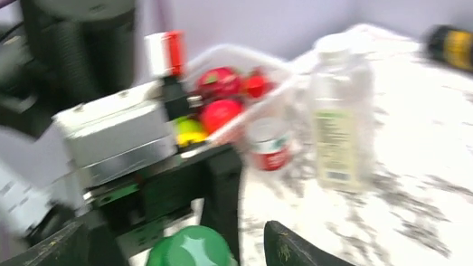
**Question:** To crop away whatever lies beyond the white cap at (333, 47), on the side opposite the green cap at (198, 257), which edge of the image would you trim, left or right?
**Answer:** right

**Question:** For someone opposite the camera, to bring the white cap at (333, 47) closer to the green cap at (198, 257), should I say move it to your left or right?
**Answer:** right

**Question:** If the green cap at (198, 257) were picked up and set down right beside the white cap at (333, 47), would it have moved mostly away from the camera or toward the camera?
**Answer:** away from the camera

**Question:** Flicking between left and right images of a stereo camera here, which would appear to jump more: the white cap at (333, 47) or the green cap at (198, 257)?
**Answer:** the green cap

